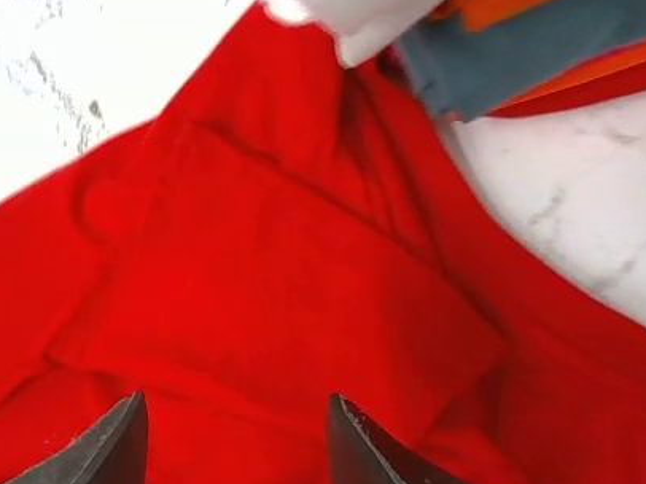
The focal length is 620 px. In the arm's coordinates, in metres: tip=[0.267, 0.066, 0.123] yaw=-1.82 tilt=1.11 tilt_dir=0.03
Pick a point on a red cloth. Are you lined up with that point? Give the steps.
Red cloth: pixel (280, 245)
Where the gripper would land if lowered vertically: (373, 422)
Error right in the picture ≈ -0.033 m
Error up in the picture ≈ 0.074 m
Picture right, in the arm's axes = (cos(yaw), sin(yaw)) = (cos(-1.82), sin(-1.82)) = (-0.247, -0.969)
Picture up, in the arm's axes = (-sin(yaw), cos(yaw)) = (0.969, -0.247)
Move = error right × picture right + error up × picture up = -0.033 × (-0.247, -0.969) + 0.074 × (0.969, -0.247) = (0.080, 0.014) m
New position = tip + move = (0.267, 0.066) + (0.080, 0.014) = (0.347, 0.080) m
Length of the move = √(0.080² + 0.014²) = 0.081 m
Lined up (within 0.02 m)? 0.081 ≥ 0.02, so no
